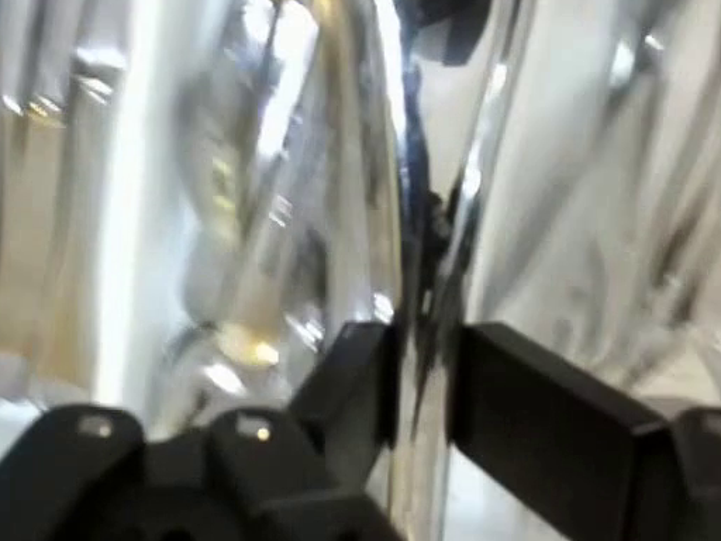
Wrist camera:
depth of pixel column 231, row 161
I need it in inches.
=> Approximately 11.7 inches
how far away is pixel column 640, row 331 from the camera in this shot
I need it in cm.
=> Approximately 31.1 centimetres
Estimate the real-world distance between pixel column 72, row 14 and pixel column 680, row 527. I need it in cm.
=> Approximately 23.4 centimetres
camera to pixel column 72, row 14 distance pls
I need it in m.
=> Approximately 0.284 metres
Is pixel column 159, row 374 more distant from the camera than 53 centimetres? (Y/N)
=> N
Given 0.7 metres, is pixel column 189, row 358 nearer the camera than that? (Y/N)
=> Y
